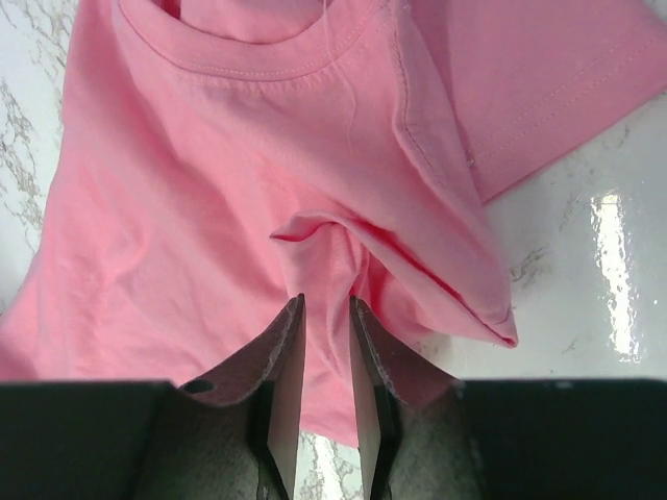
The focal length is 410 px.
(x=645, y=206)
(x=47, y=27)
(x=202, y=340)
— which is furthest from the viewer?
(x=47, y=27)

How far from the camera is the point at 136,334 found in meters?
0.293

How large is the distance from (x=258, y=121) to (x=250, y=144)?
10mm

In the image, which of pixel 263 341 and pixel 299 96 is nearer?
pixel 263 341

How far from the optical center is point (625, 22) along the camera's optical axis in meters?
0.141

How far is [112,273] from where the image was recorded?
288mm

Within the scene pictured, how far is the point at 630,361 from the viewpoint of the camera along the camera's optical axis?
0.546 feet

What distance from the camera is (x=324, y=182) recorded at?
0.543 feet

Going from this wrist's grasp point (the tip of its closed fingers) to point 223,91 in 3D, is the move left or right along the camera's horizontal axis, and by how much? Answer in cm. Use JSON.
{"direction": "left", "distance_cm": 4.4}

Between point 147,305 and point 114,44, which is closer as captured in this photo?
point 114,44

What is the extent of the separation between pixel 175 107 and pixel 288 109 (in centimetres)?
7.6

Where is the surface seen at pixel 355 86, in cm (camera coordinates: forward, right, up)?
(16.7, 1.0, 6.7)

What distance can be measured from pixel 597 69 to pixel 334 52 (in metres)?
0.098

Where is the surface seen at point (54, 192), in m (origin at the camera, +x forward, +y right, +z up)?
(0.285, -0.196, 0.042)

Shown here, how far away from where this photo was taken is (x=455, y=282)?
0.153 meters

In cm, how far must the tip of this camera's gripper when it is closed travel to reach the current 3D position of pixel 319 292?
3.5

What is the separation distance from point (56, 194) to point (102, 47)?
117 millimetres

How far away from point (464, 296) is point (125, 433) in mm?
136

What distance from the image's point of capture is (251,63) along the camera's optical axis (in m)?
0.170

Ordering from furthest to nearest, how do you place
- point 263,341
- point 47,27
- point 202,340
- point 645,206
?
point 47,27 > point 202,340 > point 645,206 > point 263,341

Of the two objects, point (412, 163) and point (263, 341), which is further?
point (412, 163)

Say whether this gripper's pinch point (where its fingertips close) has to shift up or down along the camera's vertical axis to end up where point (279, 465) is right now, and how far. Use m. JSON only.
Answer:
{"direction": "down", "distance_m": 0.029}

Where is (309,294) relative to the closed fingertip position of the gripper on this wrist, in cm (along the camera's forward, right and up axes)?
(3.4, -0.8, 0.1)

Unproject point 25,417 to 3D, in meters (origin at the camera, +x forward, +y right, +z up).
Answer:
(0.033, -0.025, -0.013)

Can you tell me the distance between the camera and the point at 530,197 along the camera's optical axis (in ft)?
0.553

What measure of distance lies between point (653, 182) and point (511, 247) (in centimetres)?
5.5

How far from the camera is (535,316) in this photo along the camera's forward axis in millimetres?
179
